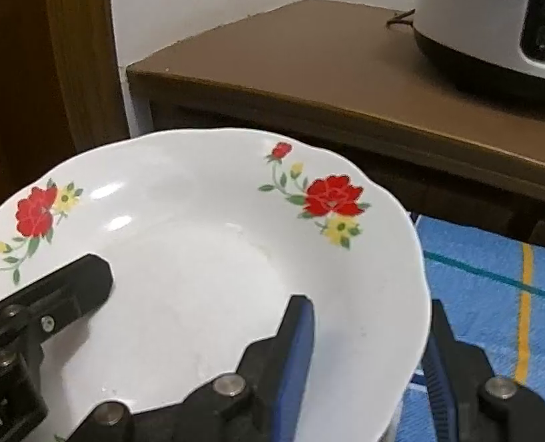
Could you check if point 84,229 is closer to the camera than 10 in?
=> yes
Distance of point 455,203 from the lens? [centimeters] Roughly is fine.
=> 27 cm
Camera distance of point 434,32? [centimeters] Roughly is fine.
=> 30 cm
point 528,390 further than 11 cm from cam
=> no
